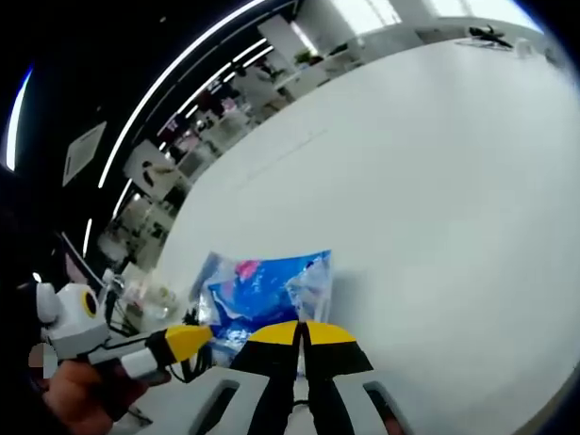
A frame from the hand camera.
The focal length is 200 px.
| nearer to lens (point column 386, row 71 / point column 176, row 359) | point column 176, row 359 |
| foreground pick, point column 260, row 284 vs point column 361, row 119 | point column 260, row 284 |
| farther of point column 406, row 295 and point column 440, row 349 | point column 406, row 295 |
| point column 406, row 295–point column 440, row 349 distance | 5.7 cm |
